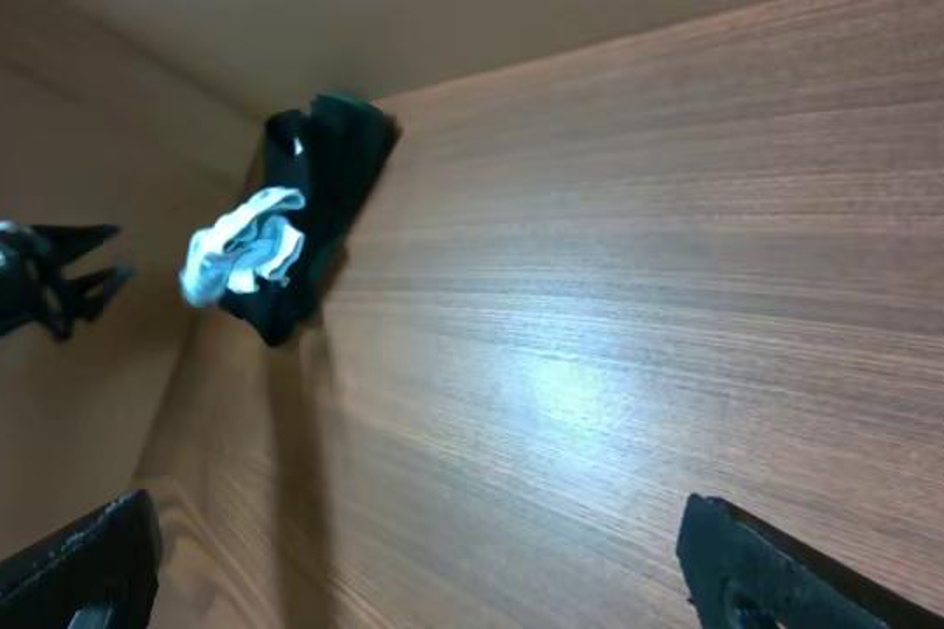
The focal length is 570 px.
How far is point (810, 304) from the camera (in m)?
0.32
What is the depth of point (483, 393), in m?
0.45
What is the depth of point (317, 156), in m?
0.65
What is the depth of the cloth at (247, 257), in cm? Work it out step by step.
Real size ≈ 9.3 cm
Edges: (233, 211), (257, 290)
Size in the image = √((257 - 233)² + (290 - 211)²) = 83 px
Distance from the camera = focal length × real size / size in the image = 570 × 9.3 / 83 = 63.9 cm
